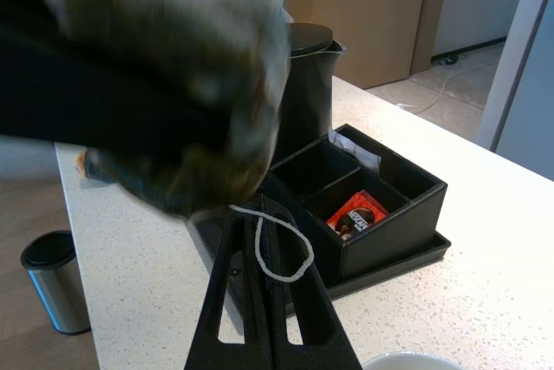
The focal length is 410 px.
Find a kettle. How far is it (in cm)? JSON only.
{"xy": [309, 83], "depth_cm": 47.7}
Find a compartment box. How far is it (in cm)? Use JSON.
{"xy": [375, 209], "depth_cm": 42.7}
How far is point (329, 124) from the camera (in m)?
0.538
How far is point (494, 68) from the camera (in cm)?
247.7
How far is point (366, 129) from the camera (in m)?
0.675
